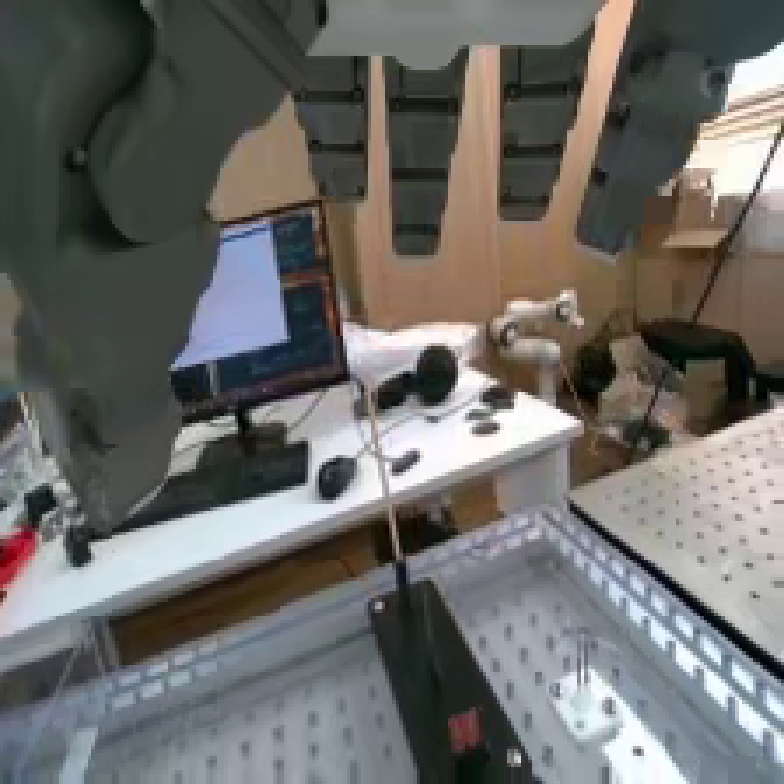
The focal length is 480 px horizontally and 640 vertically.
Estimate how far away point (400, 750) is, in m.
0.335
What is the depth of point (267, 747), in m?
0.358
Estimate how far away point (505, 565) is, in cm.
48.7
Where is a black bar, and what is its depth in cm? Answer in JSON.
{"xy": [435, 673], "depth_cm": 37.0}
